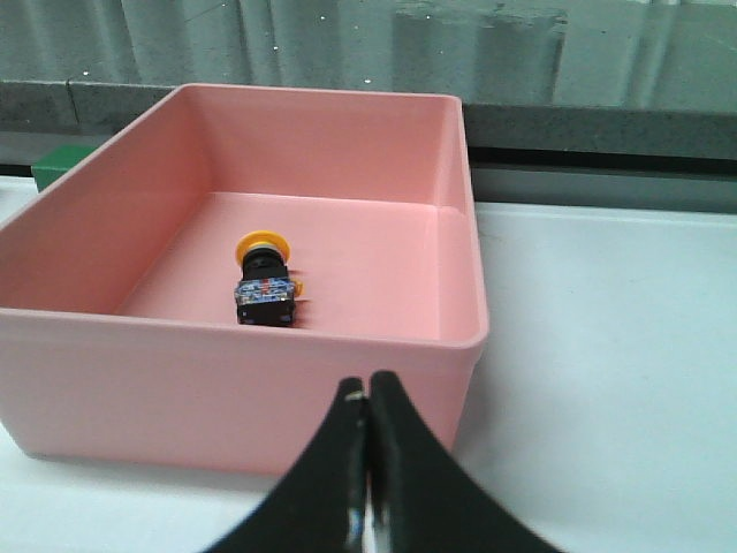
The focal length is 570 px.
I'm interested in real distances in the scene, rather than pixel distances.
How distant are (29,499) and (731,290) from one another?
1.551 feet

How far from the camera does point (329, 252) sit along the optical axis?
45.4 cm

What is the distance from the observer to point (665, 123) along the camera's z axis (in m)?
0.486

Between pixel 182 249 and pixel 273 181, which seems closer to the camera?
pixel 182 249

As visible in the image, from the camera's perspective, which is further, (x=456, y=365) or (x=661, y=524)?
(x=661, y=524)

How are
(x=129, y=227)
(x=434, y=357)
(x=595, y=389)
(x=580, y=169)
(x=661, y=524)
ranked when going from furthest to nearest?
(x=580, y=169) → (x=129, y=227) → (x=595, y=389) → (x=661, y=524) → (x=434, y=357)

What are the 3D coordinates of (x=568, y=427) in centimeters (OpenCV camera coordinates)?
(11.2, 9.1, 31.5)

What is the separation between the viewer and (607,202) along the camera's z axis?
538 mm

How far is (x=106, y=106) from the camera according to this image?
0.522 meters

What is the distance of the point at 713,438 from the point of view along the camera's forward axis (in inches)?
12.30

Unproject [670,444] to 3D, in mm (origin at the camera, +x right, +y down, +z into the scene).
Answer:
(165, 97, 308)

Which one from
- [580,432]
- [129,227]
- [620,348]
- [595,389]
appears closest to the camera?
[580,432]

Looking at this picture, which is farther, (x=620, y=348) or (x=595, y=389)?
(x=620, y=348)

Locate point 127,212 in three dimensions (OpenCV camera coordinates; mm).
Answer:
(-166, -35, 399)

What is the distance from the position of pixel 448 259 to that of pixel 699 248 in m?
0.247

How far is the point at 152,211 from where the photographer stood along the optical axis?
17.12 inches

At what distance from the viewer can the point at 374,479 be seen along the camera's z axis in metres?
0.093

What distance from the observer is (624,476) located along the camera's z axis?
0.951ft

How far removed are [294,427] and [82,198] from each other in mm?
203

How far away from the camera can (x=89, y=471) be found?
0.937ft

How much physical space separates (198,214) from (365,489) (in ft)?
1.478

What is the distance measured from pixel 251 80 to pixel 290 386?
0.385 metres

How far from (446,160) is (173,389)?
321mm
